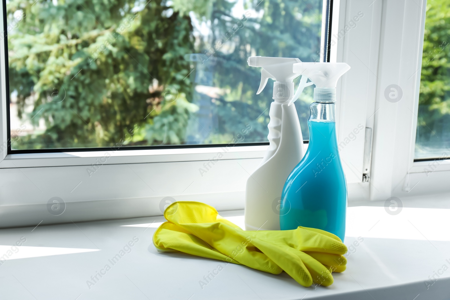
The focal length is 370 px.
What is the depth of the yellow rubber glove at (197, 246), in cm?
58.9
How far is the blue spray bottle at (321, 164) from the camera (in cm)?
57.2
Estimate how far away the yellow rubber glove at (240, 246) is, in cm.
53.6
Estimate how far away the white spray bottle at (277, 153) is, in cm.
61.6
